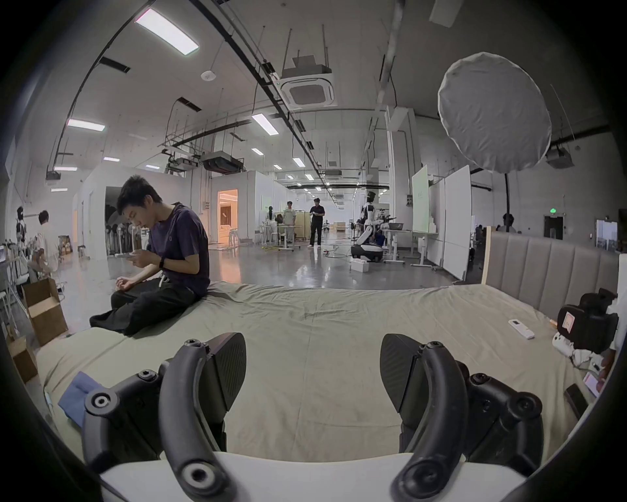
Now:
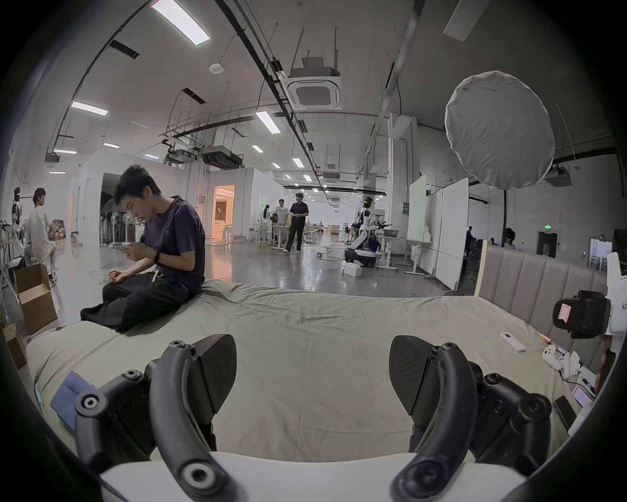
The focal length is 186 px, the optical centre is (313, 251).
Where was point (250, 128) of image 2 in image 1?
[248, 132]
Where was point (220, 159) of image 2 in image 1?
[221, 164]
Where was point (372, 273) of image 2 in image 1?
[380, 268]
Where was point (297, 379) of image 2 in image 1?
[298, 373]
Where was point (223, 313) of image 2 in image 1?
[228, 313]
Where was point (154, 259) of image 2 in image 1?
[159, 265]
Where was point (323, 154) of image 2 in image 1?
[324, 151]
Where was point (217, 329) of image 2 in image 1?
[223, 328]
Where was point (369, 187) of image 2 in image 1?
[372, 181]
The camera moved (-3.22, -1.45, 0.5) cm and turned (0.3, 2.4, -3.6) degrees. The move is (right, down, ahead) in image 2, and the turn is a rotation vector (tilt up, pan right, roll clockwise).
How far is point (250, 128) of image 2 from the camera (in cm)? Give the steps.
Match in image 1: (248, 132)
Lens distortion: too large to triangulate
Depth by eye ~ 576.5 cm
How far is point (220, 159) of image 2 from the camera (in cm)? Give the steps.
Match in image 1: (221, 164)
Lens distortion: too large to triangulate
Depth by eye ~ 580.0 cm
